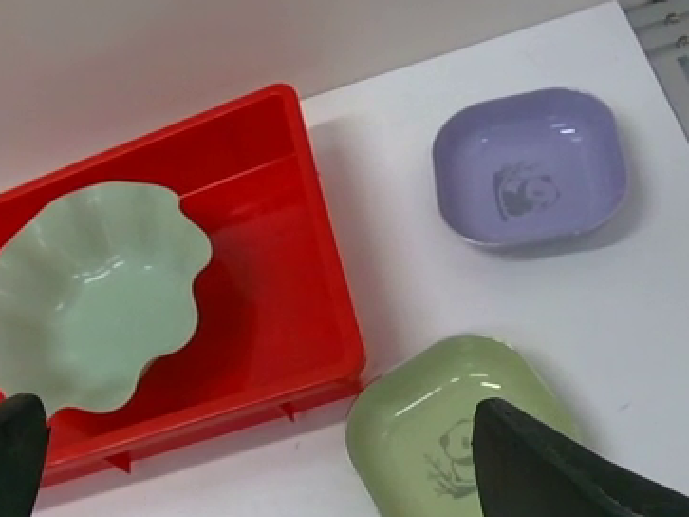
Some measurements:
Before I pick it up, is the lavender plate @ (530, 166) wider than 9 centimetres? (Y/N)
Y
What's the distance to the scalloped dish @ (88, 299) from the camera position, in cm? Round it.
About 70 centimetres from the camera.
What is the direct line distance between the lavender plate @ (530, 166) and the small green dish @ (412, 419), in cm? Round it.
It's about 24 centimetres.
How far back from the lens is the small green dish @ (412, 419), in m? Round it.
Its depth is about 0.56 metres.
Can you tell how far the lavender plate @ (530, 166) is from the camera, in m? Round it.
Around 0.62 metres.
